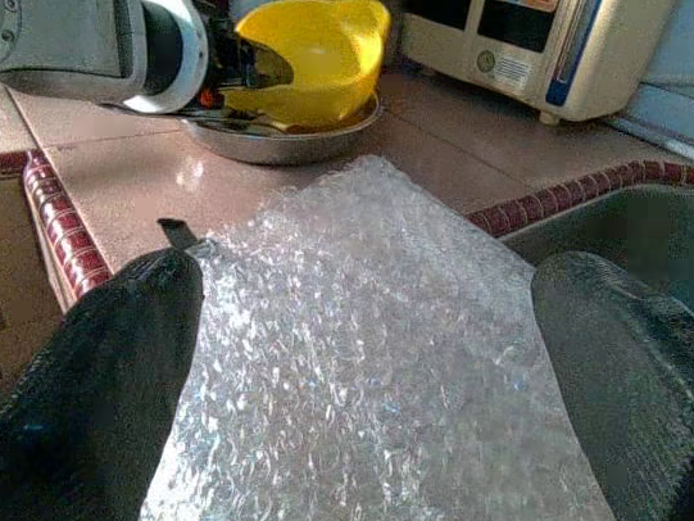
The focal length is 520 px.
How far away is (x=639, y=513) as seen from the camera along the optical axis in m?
0.069

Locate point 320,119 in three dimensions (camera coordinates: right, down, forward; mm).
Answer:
(-19, -98, 358)

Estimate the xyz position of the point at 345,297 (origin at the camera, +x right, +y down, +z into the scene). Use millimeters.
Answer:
(-1, 14, 204)

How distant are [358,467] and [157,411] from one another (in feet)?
0.294

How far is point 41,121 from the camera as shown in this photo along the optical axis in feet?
1.230

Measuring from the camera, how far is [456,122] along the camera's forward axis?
0.461m

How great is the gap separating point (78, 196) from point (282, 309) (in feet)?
0.555

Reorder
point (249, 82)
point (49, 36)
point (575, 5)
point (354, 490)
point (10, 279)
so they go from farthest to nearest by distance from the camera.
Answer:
point (575, 5), point (10, 279), point (249, 82), point (49, 36), point (354, 490)

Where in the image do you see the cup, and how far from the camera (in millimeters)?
(316, 48), 398 millimeters

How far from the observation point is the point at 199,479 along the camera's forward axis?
6.00 inches

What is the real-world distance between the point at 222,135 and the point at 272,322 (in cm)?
17.9

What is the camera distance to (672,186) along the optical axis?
0.439 metres

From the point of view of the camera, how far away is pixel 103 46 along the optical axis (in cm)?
22.0

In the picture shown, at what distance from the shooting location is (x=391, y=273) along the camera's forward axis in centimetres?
21.1

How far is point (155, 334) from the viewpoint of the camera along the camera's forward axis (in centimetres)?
7.8

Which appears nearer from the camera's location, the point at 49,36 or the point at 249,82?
the point at 49,36

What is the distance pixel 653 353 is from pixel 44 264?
1.262 ft

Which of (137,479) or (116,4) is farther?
(116,4)
